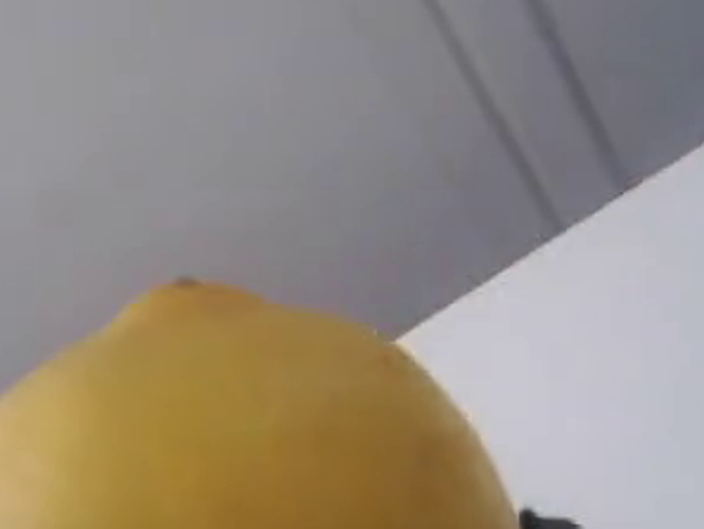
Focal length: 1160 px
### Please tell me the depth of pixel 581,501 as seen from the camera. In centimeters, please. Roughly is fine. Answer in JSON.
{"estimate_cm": 40}

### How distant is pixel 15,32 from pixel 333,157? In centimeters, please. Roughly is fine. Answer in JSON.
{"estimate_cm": 23}

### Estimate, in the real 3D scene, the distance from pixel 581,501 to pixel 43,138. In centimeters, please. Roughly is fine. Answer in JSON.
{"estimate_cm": 48}

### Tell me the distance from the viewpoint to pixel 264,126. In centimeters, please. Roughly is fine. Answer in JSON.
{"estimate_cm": 77}

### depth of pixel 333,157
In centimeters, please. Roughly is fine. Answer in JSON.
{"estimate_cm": 80}

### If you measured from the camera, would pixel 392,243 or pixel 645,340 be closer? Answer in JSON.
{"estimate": "pixel 645,340"}

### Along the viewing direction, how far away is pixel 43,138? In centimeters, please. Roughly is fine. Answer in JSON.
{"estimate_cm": 75}

